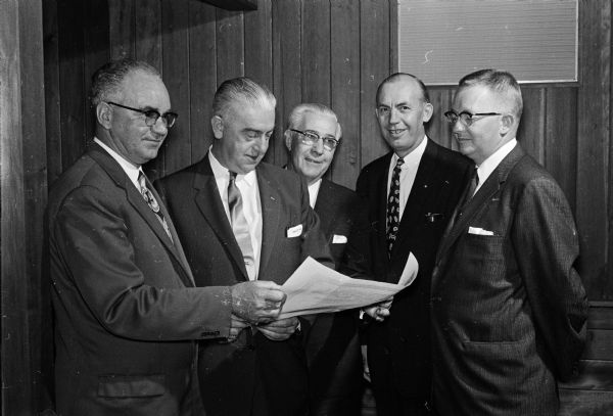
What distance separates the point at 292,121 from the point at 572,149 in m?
1.49

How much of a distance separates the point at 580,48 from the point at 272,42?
1639 mm

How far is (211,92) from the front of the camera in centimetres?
403

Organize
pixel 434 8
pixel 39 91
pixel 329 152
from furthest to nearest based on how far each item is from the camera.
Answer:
pixel 434 8 → pixel 329 152 → pixel 39 91

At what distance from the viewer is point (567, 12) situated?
3.62 m

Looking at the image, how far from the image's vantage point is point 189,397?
2176 mm

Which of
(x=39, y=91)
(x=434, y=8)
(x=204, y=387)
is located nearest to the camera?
(x=39, y=91)

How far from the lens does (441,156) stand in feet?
10.3

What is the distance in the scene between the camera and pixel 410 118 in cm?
319

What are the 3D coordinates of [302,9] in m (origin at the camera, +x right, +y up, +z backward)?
(-0.02, 1.10, -3.88)

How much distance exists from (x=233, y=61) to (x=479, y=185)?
192cm

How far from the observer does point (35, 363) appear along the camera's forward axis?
6.65 ft

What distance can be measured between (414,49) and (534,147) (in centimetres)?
83

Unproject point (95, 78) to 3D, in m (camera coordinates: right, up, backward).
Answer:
(-0.67, 0.41, -2.22)

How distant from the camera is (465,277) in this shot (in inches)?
95.5

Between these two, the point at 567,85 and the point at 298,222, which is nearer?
the point at 298,222

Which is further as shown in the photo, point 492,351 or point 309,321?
point 309,321

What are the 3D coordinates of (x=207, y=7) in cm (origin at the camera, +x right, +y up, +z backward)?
(-56, 114, -400)

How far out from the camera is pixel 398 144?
10.4ft

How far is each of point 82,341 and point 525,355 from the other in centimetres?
142

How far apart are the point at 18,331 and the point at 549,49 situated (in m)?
2.90

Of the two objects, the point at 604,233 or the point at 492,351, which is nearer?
the point at 492,351

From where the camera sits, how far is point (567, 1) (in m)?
3.61
